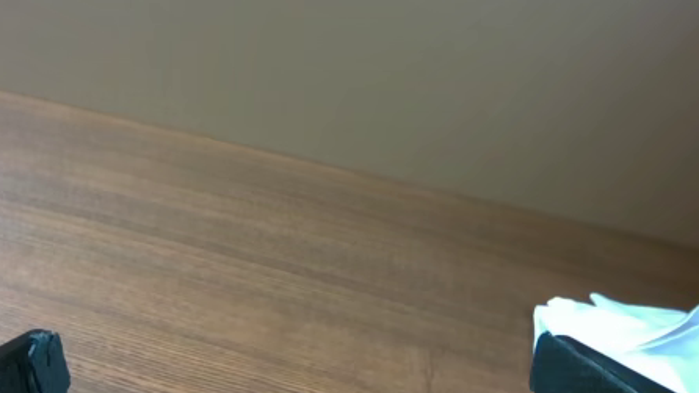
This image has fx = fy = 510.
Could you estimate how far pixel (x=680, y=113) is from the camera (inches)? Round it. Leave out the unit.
23
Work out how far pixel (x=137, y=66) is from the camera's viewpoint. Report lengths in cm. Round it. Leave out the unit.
59
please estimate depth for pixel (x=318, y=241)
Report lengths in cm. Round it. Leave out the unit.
48
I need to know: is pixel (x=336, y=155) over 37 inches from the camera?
No
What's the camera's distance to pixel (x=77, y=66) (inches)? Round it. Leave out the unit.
23
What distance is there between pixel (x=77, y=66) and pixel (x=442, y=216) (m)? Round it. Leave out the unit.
0.48
